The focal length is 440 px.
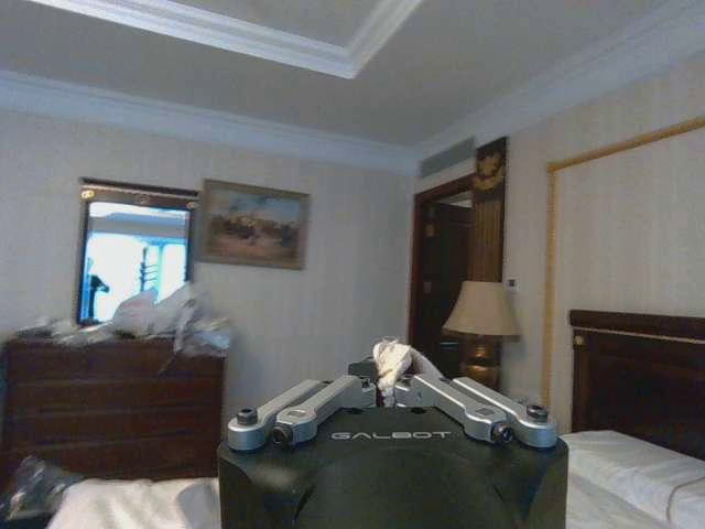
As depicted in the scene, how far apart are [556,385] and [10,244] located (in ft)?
11.071

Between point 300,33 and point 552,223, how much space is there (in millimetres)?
1743

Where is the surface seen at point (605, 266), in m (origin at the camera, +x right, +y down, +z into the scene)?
(1.203, -0.020, 2.081)

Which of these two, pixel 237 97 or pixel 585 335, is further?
pixel 237 97

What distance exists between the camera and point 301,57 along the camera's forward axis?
2.481 m

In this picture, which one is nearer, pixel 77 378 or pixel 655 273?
pixel 655 273

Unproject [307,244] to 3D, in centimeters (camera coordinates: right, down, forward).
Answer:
(-38.0, -20.9, 349.5)

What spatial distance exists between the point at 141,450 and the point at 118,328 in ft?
2.413

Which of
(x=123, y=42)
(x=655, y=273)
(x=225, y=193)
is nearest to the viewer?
(x=655, y=273)

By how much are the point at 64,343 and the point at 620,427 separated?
2.857 m

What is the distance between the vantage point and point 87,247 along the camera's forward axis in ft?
9.377

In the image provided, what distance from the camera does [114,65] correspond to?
2585mm

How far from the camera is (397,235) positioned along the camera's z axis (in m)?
3.808

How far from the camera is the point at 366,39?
2.345m

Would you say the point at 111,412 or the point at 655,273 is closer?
the point at 655,273

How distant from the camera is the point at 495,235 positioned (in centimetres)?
280.1

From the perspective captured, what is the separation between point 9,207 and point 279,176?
1774mm

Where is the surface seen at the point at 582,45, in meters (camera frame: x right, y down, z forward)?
(1.136, -1.125, 2.159)

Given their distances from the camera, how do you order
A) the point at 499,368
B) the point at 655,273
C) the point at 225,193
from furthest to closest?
the point at 225,193 → the point at 499,368 → the point at 655,273

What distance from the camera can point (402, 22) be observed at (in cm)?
203.4

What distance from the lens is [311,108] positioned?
3095 mm

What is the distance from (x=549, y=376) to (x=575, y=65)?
5.444 ft

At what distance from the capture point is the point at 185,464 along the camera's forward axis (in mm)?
2651
